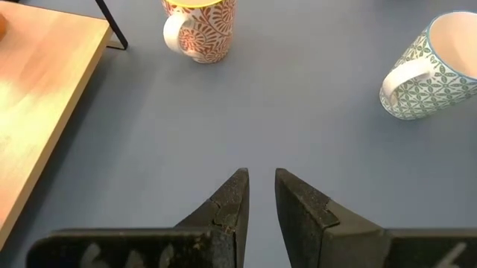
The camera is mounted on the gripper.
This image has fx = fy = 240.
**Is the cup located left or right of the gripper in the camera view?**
left

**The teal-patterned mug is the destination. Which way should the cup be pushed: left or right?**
right

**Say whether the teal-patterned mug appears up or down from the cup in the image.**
down

